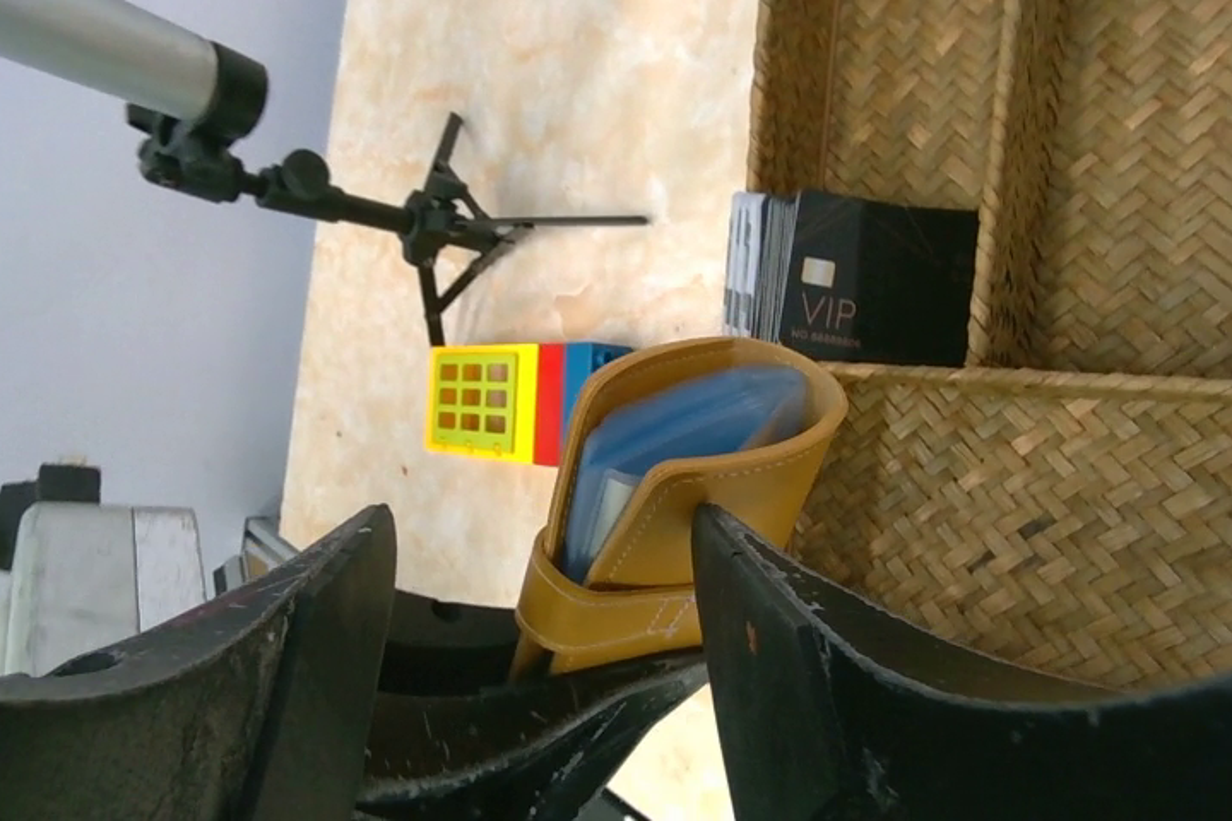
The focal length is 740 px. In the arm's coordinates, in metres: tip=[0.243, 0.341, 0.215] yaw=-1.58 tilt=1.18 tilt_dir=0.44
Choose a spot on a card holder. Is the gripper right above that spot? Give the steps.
Card holder: at (616, 599)
Spot straight below the gripper: (591, 516)
Error right in the image: about -0.002 m
Error up in the image: about -0.019 m
Image right, in the arm's axes = (cos(yaw), sin(yaw)) = (cos(-1.58), sin(-1.58)) = (-0.009, -1.000)
Image up, in the arm's axes = (-sin(yaw), cos(yaw)) = (1.000, -0.009)
Move = error right * image right + error up * image up = -0.002 * (-0.009, -1.000) + (-0.019) * (1.000, -0.009) = (-0.019, 0.002) m
Target = tip + move = (0.243, 0.341) + (-0.019, 0.002) = (0.224, 0.343) m
Distance to move = sqrt((-0.019)^2 + 0.002^2) = 0.019 m
Lined up (within 0.02 m)? 0.019 < 0.02, so yes
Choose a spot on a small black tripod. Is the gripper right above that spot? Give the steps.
Small black tripod: at (437, 214)
Spot straight below the gripper: (591, 516)
Error right in the image: about -0.210 m
Error up in the image: about 0.155 m
Image right, in the arm's axes = (cos(yaw), sin(yaw)) = (cos(-1.58), sin(-1.58)) = (-0.009, -1.000)
Image up, in the arm's axes = (-sin(yaw), cos(yaw)) = (1.000, -0.009)
Move = error right * image right + error up * image up = -0.210 * (-0.009, -1.000) + 0.155 * (1.000, -0.009) = (0.157, 0.209) m
Target = tip + move = (0.243, 0.341) + (0.157, 0.209) = (0.400, 0.550) m
Distance to move = sqrt(0.157^2 + 0.209^2) = 0.261 m
Lined up (within 0.02 m)? 0.261 >= 0.02, so no
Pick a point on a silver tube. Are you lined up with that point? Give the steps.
Silver tube: at (60, 43)
Spot straight below the gripper: (591, 516)
Error right in the image: about -0.161 m
Error up in the image: about 0.149 m
Image right, in the arm's axes = (cos(yaw), sin(yaw)) = (cos(-1.58), sin(-1.58)) = (-0.009, -1.000)
Image up, in the arm's axes = (-sin(yaw), cos(yaw)) = (1.000, -0.009)
Move = error right * image right + error up * image up = -0.161 * (-0.009, -1.000) + 0.149 * (1.000, -0.009) = (0.150, 0.160) m
Target = tip + move = (0.243, 0.341) + (0.150, 0.160) = (0.393, 0.501) m
Distance to move = sqrt(0.150^2 + 0.160^2) = 0.219 m
Lined up (within 0.02 m)? 0.219 >= 0.02, so no
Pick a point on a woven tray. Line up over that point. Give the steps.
Woven tray: at (1138, 206)
Spot straight below the gripper: (591, 516)
Error right in the image: about 0.079 m
Error up in the image: about 0.099 m
Image right, in the arm's axes = (cos(yaw), sin(yaw)) = (cos(-1.58), sin(-1.58)) = (-0.009, -1.000)
Image up, in the arm's axes = (-sin(yaw), cos(yaw)) = (1.000, -0.009)
Move = error right * image right + error up * image up = 0.079 * (-0.009, -1.000) + 0.099 * (1.000, -0.009) = (0.098, -0.080) m
Target = tip + move = (0.243, 0.341) + (0.098, -0.080) = (0.341, 0.261) m
Distance to move = sqrt(0.098^2 + (-0.080)^2) = 0.127 m
Lined up already (within 0.02 m)? 0.127 >= 0.02, so no
